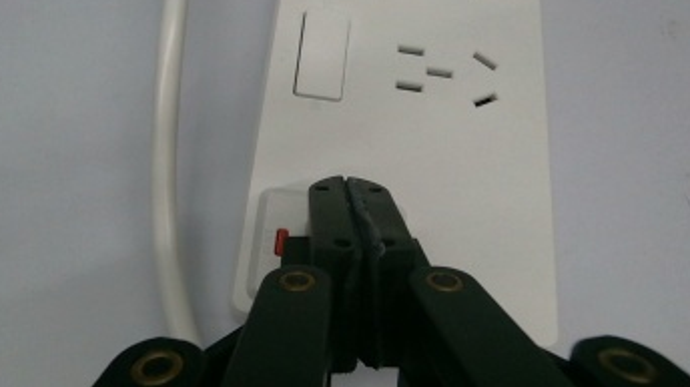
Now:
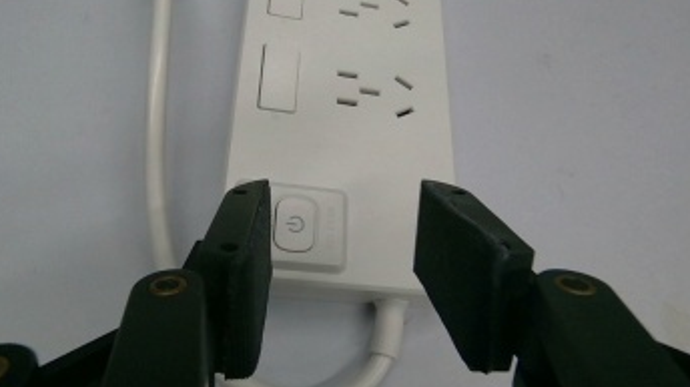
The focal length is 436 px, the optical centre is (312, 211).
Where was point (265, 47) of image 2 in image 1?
[306, 15]
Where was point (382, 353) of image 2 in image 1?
out of view
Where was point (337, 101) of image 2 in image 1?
[397, 85]
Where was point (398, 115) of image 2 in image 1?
[476, 104]
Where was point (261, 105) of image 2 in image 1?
[298, 91]
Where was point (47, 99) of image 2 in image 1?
[49, 82]
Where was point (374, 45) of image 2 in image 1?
[446, 11]
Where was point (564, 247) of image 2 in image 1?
out of view
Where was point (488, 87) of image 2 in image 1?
[591, 66]
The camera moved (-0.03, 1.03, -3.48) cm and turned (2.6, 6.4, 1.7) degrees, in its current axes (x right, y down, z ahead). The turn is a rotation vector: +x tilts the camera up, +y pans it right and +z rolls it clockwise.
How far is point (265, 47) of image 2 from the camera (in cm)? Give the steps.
In image 1: (306, 15)
Lens distortion: small
Without the rotation = (306, 15) rotated by (-2.6, -6.4, -1.7) degrees = (252, 38)
Shift in x = 252 - 265 = -13 px
Pixels from centre = 252 - 312 = -60 px
Depth = (focal length * move right - pixels from centre * move ahead) / shift = (436 * (-0.03) - (-60) * (-3.48)) / (-13) = (-13.08 - 208.8) / (-13) = -221.88 / (-13) = 17.1 cm
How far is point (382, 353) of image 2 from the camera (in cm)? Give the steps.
In image 1: out of view, so can't triangulate
Depth: about 15.0 cm
